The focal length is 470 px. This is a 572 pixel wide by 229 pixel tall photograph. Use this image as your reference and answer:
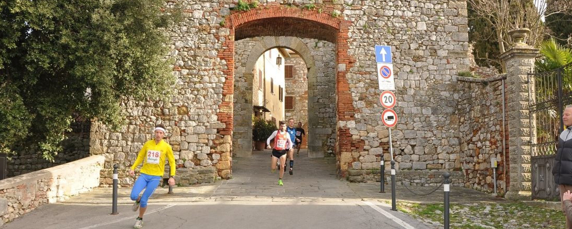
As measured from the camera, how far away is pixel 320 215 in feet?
26.7

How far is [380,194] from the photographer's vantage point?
1107 cm

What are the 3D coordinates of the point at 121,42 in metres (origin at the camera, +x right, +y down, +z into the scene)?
(-3.70, -1.64, 10.79)

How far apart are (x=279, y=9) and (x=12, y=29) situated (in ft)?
22.7

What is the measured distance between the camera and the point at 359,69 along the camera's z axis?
13937mm

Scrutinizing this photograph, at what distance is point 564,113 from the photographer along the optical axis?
5.63 meters

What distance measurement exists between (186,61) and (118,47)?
10.2ft

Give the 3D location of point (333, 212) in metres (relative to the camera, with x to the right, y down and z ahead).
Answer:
(0.85, 1.75, 8.46)

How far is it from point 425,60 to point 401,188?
393cm

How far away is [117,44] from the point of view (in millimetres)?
10773

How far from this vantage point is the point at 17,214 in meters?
8.81

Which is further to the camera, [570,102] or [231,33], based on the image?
[231,33]

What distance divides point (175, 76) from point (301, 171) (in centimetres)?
537

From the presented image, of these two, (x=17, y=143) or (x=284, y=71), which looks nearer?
(x=17, y=143)

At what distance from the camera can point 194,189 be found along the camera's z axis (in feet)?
39.9

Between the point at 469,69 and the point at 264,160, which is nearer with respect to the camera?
the point at 469,69

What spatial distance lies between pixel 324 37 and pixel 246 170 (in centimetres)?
519

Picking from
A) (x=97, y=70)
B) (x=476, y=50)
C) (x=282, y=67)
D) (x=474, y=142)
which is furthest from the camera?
(x=282, y=67)

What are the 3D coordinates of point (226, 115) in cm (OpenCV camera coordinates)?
(-171, 4, 1361)

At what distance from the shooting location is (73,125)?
15.1 meters

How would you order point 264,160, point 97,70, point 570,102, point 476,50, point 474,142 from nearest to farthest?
1. point 570,102
2. point 97,70
3. point 474,142
4. point 264,160
5. point 476,50

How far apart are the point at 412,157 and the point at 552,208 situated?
200 inches

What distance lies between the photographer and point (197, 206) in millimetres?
9221
